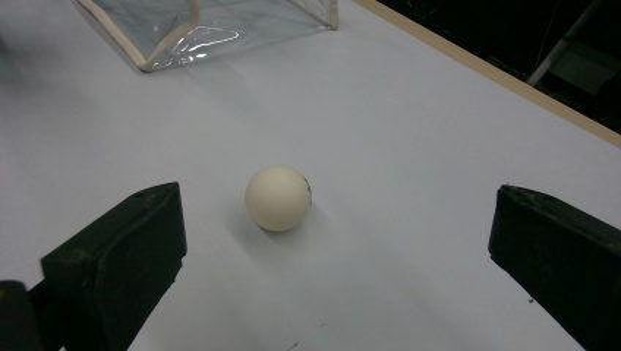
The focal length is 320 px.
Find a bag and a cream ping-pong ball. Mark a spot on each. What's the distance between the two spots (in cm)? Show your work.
Bag: pixel (172, 32), depth ≈ 28.0 cm
Cream ping-pong ball: pixel (279, 198), depth ≈ 17.6 cm
Difference across the image ≈ 17.4 cm
Depth difference = 28.0 − 17.6 = 10.4 cm
Total distance = √(difference across the image² + depth difference²) = √(17.4² + 10.4²) = 20.3 cm
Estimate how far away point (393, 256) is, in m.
0.203
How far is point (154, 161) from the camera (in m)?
0.222
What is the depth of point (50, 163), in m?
0.207
